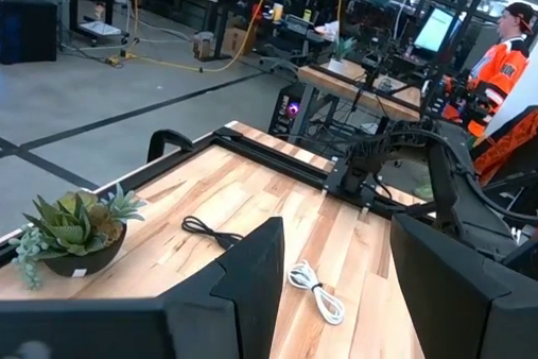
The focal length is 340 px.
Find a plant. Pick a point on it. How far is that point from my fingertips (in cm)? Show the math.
Where the fingertips would meet: pixel (337, 231), depth ~ 11.0 cm
Plant: pixel (76, 225), depth ~ 39.5 cm
Forward = object depth - fingertip depth = 39.5 - 11.0 = 28.5 cm
Right of the fingertips ~ -27.6 cm
Down from the fingertips ~ 4.4 cm
Total distance = sqrt(forward**2 + right**2 + down**2) = sqrt(28.5**2 + (-27.6)**2 + 4.4**2) = 39.9 cm
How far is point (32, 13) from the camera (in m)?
2.620
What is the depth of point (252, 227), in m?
0.642
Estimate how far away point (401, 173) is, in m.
3.133
